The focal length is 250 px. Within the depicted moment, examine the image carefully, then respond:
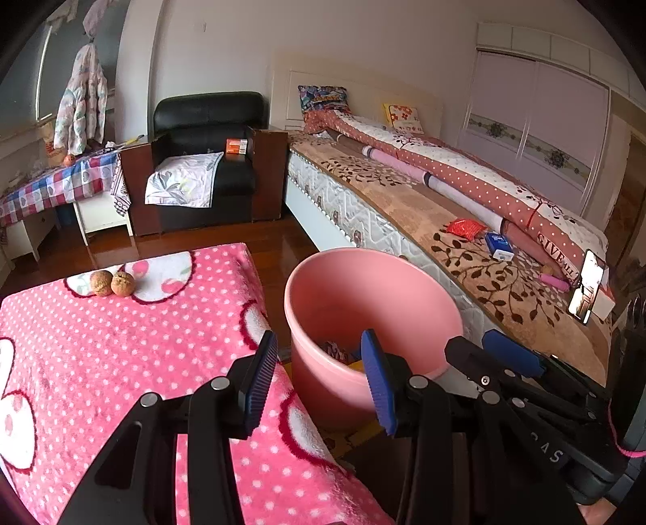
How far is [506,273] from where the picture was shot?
417 millimetres

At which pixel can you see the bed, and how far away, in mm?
[404, 210], 612 mm

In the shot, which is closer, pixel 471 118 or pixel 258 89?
pixel 258 89

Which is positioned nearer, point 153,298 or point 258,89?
point 153,298

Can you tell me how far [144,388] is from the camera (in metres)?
0.18

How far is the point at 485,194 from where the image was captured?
0.56 metres

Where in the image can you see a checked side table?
(53,186)

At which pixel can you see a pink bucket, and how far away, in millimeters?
(376, 291), 400 millimeters

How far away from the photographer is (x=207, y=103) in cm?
127.9

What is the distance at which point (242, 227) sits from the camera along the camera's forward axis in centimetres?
137.3

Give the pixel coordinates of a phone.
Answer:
[588,287]

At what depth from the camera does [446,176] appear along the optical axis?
26.92 inches

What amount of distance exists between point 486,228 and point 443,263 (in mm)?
172

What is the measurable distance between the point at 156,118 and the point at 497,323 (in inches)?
79.42

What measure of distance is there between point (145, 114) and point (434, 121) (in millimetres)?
2650

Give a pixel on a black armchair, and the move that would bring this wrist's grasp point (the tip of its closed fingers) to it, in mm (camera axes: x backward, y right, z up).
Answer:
(234,176), offset (-1056, -456, 548)

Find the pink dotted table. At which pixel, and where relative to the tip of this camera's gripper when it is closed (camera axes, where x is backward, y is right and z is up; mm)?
(121,343), offset (-80, -230, -46)

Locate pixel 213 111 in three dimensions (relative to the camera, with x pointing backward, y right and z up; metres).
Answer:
(-1.317, -0.735, 1.109)

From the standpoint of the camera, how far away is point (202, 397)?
2.63 inches

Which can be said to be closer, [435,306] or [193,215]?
[435,306]

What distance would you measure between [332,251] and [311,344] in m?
0.16

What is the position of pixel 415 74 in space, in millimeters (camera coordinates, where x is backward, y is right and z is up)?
(-1687, 908, 1926)

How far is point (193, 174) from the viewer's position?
108.1cm
